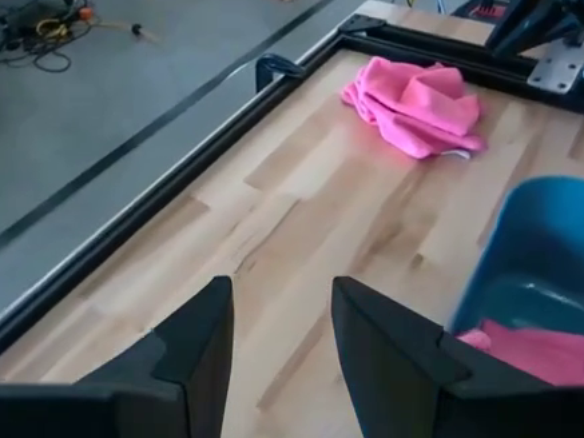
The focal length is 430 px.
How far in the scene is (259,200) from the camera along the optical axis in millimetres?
515

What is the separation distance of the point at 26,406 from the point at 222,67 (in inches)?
96.96

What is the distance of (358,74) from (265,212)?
11.74 inches

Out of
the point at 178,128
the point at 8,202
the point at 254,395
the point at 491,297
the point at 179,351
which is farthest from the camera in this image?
the point at 178,128

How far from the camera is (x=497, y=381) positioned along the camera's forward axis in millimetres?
62

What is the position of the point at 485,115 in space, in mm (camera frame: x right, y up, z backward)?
(257, 139, -609)

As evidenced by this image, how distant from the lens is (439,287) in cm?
43.9

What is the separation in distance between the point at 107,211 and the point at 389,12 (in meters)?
1.31

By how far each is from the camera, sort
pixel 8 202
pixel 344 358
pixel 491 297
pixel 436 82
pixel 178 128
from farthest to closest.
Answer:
1. pixel 178 128
2. pixel 8 202
3. pixel 436 82
4. pixel 491 297
5. pixel 344 358

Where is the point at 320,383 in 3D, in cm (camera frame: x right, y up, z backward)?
(2.3, -14.3, -37.9)

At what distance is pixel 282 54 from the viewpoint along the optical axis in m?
2.38

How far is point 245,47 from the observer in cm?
244.3

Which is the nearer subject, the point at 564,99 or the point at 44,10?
the point at 564,99

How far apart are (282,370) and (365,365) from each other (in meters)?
0.32

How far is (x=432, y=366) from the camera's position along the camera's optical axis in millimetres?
65

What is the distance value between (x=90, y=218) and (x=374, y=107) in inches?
56.07

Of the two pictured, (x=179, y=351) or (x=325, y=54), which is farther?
(x=325, y=54)

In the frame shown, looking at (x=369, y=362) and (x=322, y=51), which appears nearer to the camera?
(x=369, y=362)

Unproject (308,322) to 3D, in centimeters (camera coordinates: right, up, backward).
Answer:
(1.4, -9.8, -41.6)

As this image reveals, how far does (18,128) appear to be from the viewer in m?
2.04

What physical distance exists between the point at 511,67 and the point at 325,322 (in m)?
0.49

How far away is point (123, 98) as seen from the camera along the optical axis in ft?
7.16

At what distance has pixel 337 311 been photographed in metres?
0.10
